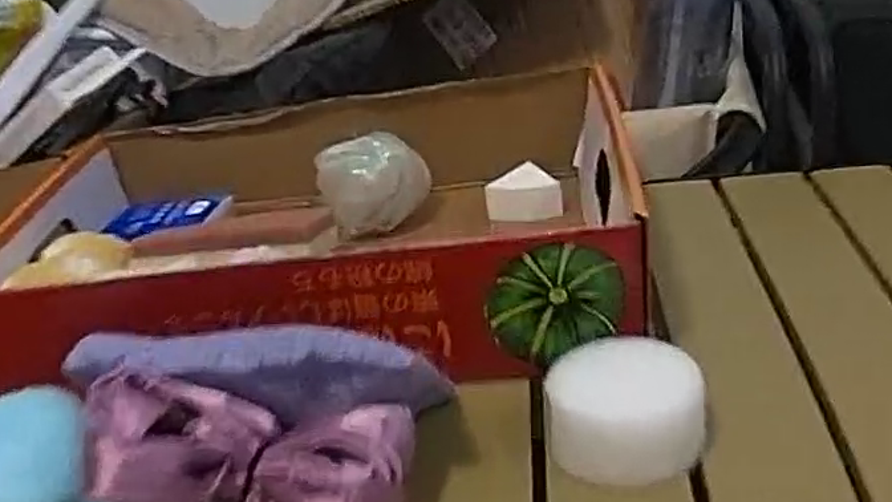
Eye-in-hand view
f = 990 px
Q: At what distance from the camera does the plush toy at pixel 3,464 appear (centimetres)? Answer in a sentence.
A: The plush toy at pixel 3,464 appears at a camera distance of 37.1 cm.
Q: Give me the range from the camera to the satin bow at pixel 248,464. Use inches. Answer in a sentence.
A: Relative to the camera, the satin bow at pixel 248,464 sits at a depth of 13.6 in.
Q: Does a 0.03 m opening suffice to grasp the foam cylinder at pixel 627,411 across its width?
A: No
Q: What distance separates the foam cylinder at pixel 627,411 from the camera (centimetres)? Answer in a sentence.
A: The camera sees the foam cylinder at pixel 627,411 at a depth of 32.7 cm.
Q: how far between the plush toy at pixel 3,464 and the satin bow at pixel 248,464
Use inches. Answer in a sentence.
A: Measured in 3D, the distance from the plush toy at pixel 3,464 to the satin bow at pixel 248,464 is 4.0 in.
